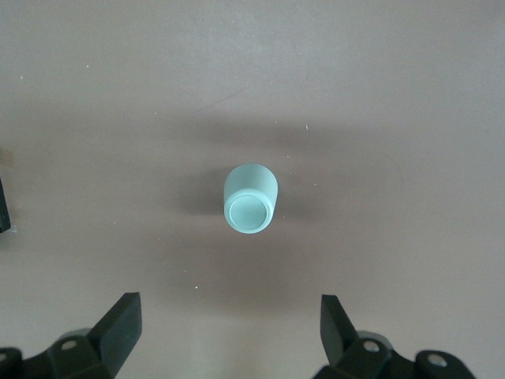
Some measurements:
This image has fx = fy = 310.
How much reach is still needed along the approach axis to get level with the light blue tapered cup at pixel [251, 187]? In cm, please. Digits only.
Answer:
19.3
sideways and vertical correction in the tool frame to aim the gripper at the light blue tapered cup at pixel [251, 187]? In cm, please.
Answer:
right 0.9 / up 4.1
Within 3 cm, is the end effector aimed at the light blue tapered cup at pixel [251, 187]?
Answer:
no
